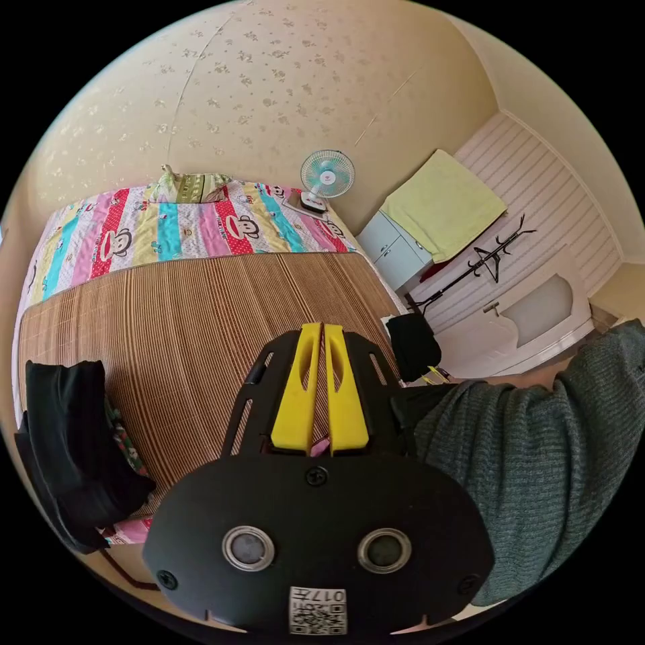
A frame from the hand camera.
Quick check: how far is the spot at column 207, row 185 from the spot at column 170, row 382? (Unit: m) Reply in plain English. The spot at column 170, row 382 lies at a distance from the spot at column 207, row 185 of about 1.024 m.
What depth would a depth sensor at the camera report for the spot at column 459, row 275? (Unit: m) Reply in plain English. The z-distance from the camera to the spot at column 459, row 275 is 1.769 m.
For the spot at column 484, row 342 and the spot at column 184, row 322, which is farther from the camera? Reply in plain English. Checking the spot at column 484, row 342 against the spot at column 184, row 322, the farther from the camera turns out to be the spot at column 484, row 342.
What's the as-the-crow-flies distance from the spot at column 224, row 333 to the spot at column 184, row 322? (Unit: m) Reply in plain English. Going straight from the spot at column 224, row 333 to the spot at column 184, row 322 covers 0.146 m.
What's the z-distance of the spot at column 207, row 185 from the camera? (Unit: m) Reply in plain English. The spot at column 207, row 185 has a depth from the camera of 0.745 m.
Identify the one closer to the camera: the spot at column 373, row 305 or the spot at column 170, row 382. Reply in plain English. In this photo, of the spot at column 373, row 305 and the spot at column 170, row 382, the one closer to the camera is the spot at column 170, row 382.
How far is the spot at column 224, row 333 from me, looking through this camera? (Unit: m) Reply in plain English. The distance between the camera and the spot at column 224, row 333 comes out to 0.593 m.
